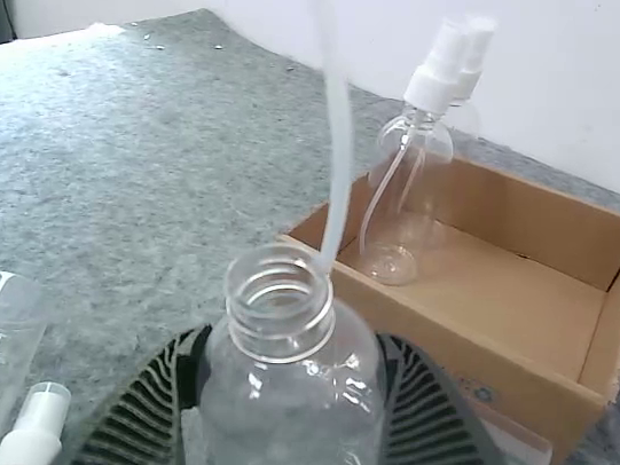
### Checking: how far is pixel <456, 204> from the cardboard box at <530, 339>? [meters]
0.107 m

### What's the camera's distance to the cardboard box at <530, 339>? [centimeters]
28.5 cm

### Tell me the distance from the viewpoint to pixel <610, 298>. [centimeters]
30.2 cm

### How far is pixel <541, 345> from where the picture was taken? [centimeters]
28.2 cm

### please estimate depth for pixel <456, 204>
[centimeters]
35.5 cm

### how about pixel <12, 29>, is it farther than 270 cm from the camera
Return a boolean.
false

